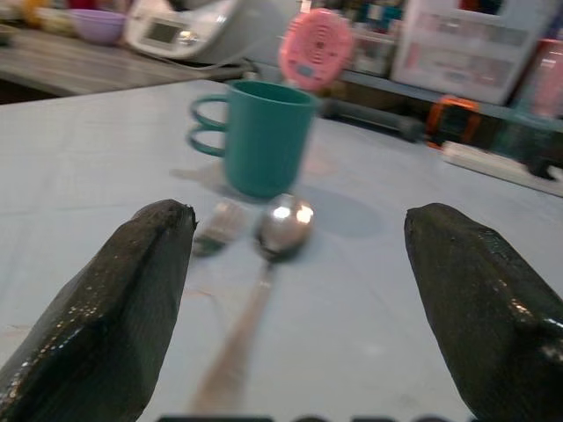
Q1. Which is closer: the point at (178, 295), the point at (388, 195)? Tell me briefly.
A1. The nearer one is the point at (178, 295).

Q2. I'm trying to tell which is farther from the camera, the point at (148, 261) or the point at (323, 355). Tell me briefly.
A2. The point at (323, 355) is deeper.

Q3. Depth reading at the point at (463, 262), in centimetres? Roughly is fine. Tell me briefly.
A3. That's 7 centimetres.

Q4. how far away is the point at (432, 157) from the camera in this shot
In centimetres, please. Roughly is fine. Tell me briefly.
A4. Somewhere near 57 centimetres.

Q5. What depth would a depth sensor at the camera report for the point at (259, 179), in centimetres? Roughly is fine. Tell me briefly.
A5. It's roughly 31 centimetres from the lens.

